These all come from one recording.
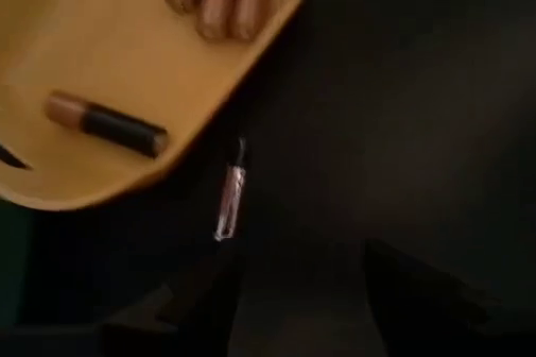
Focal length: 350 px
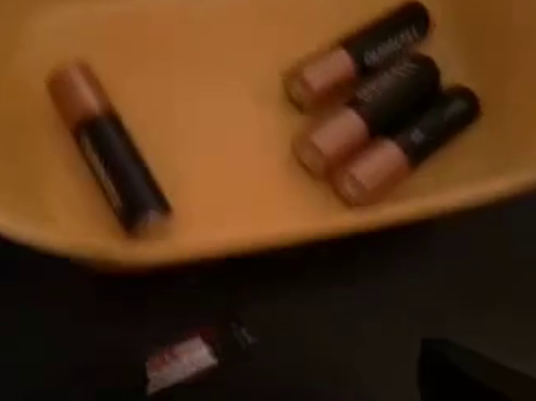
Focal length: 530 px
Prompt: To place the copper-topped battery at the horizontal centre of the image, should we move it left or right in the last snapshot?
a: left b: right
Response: a

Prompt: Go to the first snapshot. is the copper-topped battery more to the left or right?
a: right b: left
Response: b

